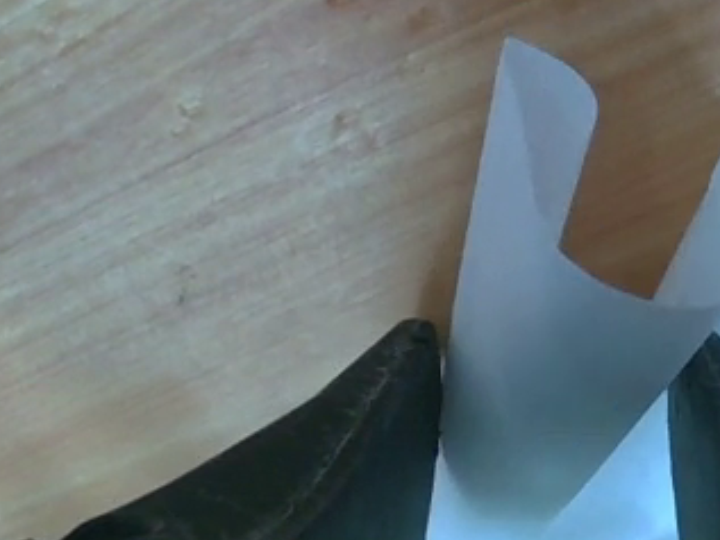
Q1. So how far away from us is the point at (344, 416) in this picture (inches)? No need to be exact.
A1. About 4 inches.

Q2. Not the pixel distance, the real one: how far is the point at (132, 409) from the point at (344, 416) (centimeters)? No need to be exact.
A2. About 8 centimeters.

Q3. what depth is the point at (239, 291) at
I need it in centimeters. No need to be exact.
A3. About 16 centimeters.

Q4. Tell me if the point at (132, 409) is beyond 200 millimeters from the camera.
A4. Nope.

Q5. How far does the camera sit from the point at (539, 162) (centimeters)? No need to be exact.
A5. About 13 centimeters.

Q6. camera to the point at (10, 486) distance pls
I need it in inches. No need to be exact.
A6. About 7 inches.

